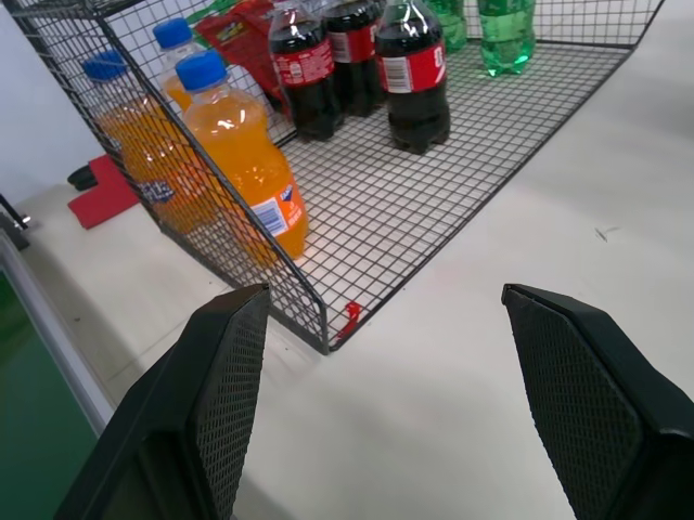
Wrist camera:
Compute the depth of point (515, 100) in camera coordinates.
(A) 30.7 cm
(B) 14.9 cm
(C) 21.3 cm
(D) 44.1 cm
D
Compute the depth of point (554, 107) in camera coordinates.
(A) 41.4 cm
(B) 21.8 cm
A
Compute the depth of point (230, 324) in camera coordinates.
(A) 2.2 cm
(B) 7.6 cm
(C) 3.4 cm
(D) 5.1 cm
B
